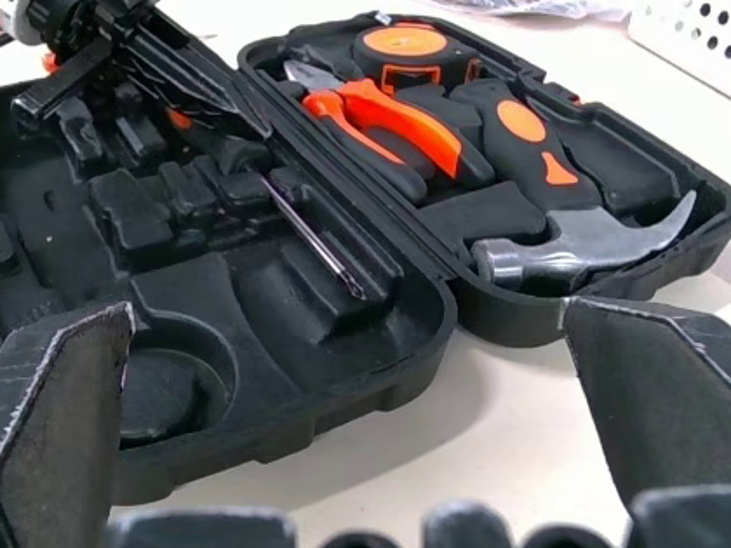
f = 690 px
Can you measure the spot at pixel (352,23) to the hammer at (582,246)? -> 21.2 cm.
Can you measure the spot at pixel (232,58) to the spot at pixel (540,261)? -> 29.3 cm.
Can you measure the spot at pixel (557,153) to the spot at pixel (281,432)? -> 19.1 cm.
